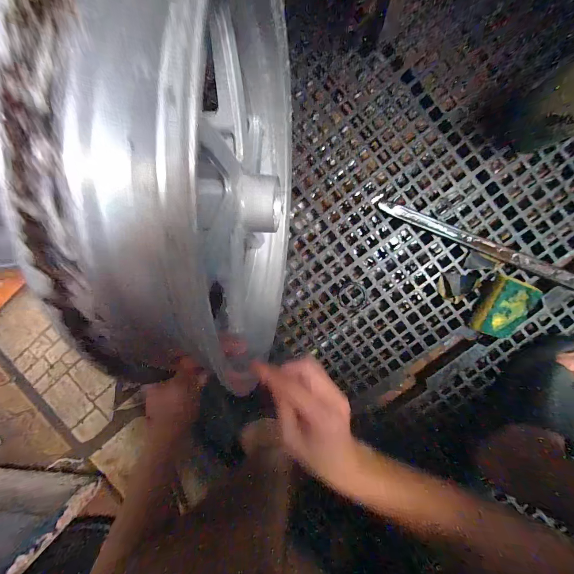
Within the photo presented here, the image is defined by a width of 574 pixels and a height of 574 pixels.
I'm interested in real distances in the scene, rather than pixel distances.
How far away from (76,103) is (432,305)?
0.512 m

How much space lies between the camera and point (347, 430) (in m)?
0.287

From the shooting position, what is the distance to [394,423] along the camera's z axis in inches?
20.32

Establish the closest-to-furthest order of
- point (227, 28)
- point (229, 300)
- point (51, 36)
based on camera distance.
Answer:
point (51, 36) < point (227, 28) < point (229, 300)

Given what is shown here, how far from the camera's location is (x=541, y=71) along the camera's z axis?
1.255 ft

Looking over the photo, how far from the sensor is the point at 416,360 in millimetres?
506

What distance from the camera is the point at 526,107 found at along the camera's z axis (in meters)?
0.411

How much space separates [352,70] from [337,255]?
301 mm

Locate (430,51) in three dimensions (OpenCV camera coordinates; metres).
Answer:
(0.222, -0.363, 0.433)

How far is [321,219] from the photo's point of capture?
495mm

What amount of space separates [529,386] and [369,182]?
42.0 centimetres

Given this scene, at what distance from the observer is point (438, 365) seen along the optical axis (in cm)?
51.0

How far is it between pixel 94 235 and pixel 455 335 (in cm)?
55.2

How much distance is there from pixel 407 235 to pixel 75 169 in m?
0.459

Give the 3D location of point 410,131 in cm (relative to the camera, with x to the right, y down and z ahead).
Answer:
(20.5, -25.9, 46.5)

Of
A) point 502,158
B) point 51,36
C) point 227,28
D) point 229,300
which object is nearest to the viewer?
point 51,36

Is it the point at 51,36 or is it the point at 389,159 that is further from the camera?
the point at 389,159

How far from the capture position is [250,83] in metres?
0.336

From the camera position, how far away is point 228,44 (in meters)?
0.244

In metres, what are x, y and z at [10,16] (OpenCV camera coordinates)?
(-0.121, -0.118, 0.122)

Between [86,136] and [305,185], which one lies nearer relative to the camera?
[86,136]

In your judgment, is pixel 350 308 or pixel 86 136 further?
pixel 350 308

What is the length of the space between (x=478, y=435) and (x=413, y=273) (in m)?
0.285
